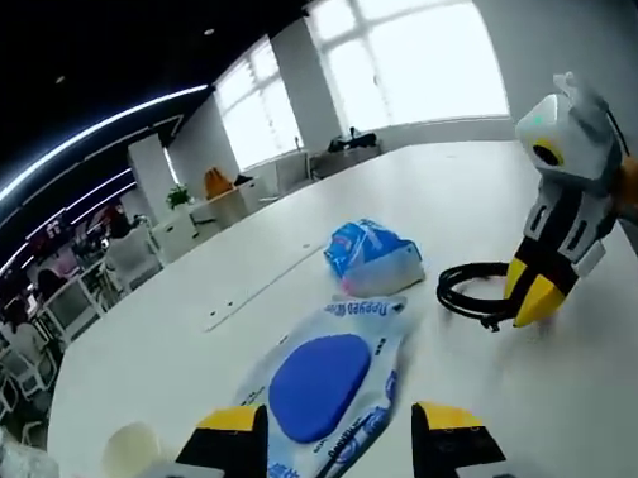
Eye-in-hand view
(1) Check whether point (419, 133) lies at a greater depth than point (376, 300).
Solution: Yes
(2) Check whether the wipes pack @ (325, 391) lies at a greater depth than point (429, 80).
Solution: No
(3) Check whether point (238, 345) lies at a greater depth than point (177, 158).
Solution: No
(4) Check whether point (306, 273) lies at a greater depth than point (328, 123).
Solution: No
